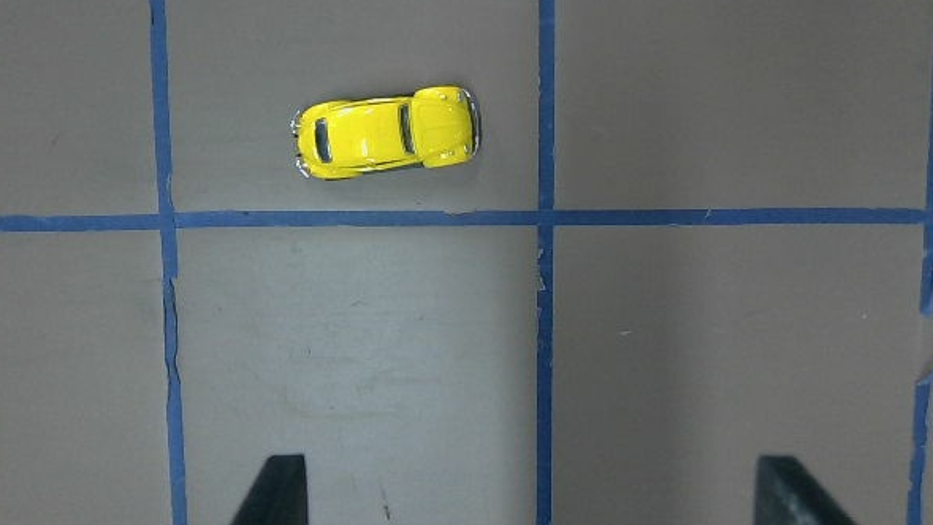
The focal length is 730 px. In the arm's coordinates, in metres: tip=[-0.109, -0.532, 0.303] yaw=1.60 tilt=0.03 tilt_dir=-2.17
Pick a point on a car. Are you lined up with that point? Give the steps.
Car: pixel (430, 127)
Going straight down, the gripper lands at: (501, 257)
Error right in the picture: about -0.042 m
Error up in the picture: about 0.082 m
Picture right, in the arm's axes = (cos(yaw), sin(yaw)) = (cos(1.60), sin(1.60)) = (-0.029, 1.000)
Picture up, in the arm's axes = (-sin(yaw), cos(yaw)) = (-1.000, -0.029)
Move = error right * picture right + error up * picture up = -0.042 * (-0.029, 1.000) + 0.082 * (-1.000, -0.029) = (-0.081, -0.044) m
New position = tip + move = (-0.109, -0.532) + (-0.081, -0.044) = (-0.190, -0.576) m
Distance to move = sqrt((-0.081)^2 + (-0.044)^2) = 0.092 m
Lined up (within 0.02 m)? 0.092 >= 0.02, so no
